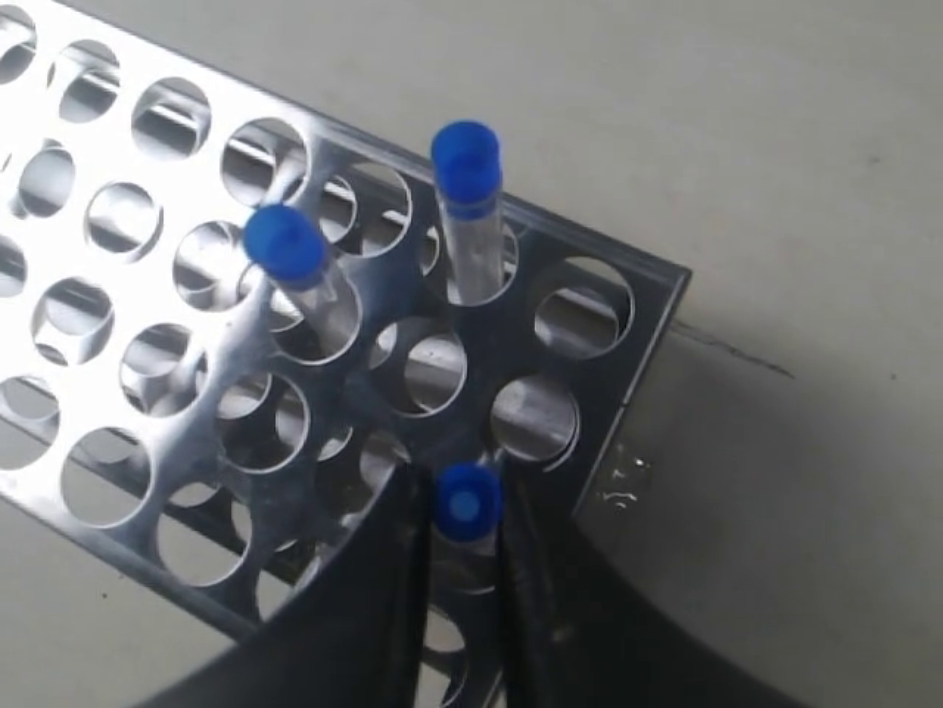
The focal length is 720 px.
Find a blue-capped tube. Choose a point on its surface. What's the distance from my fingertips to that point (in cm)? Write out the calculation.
Where the fingertips would meet: pixel (466, 516), depth ≈ 12.0 cm
Blue-capped tube: pixel (466, 148), depth ≈ 12.1 cm
Ahead = object depth − fingertip depth = 12.1 − 12.0 = 0.1 cm
Right of the fingertips ≈ 0.0 cm
Down from the fingertips ≈ -6.1 cm
Distance = √(ahead² + right² + down²) = √(0.1² + 0.0² + (-6.1)²) = 6.1 cm
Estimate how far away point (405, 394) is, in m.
0.15
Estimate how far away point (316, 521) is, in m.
0.15
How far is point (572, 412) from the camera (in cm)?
14.9
